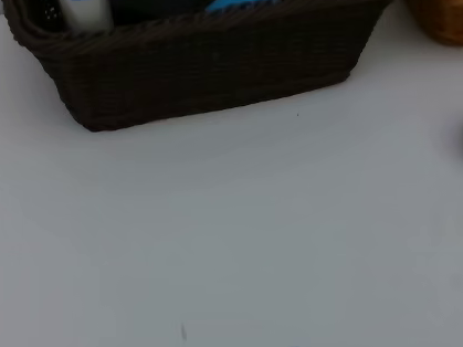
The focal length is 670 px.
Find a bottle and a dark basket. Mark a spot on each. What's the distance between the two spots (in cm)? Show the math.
Bottle: at (90, 17), depth ≈ 49.3 cm
Dark basket: at (296, 43), depth ≈ 49.4 cm
Gap across the image ≈ 15.2 cm
Depth gap = 49.4 - 49.3 = 0.1 cm
Straight-line distance = sqrt(gap across the image^2 + depth gap^2) = sqrt(15.2^2 + 0.1^2) = 15.2 cm
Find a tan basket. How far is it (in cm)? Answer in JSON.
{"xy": [459, 13], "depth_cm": 54.4}
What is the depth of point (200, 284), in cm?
43.9
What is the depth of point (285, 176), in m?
0.50
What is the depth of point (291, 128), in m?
0.53
